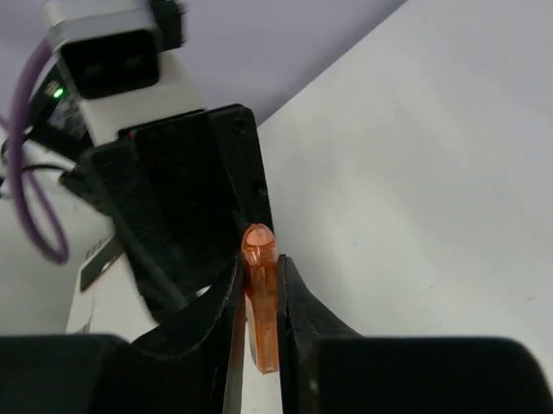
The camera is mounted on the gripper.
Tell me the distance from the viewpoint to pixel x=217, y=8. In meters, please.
0.580 meters.

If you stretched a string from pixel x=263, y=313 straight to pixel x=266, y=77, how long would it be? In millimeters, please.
604 millimeters.

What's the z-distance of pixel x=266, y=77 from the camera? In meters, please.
0.676 meters.

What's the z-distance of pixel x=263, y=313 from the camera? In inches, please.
5.2 inches.

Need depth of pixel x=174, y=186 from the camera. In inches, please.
8.1 inches.

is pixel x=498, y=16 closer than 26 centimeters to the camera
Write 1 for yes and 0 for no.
0

